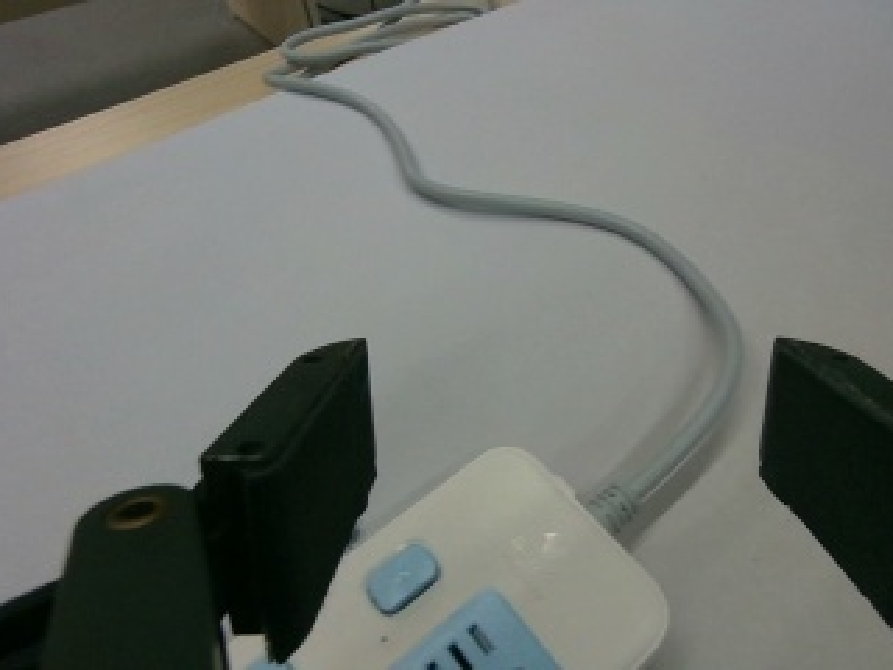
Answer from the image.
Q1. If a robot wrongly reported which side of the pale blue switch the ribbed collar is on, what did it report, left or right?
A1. left

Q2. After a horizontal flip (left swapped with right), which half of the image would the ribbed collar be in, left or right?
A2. left

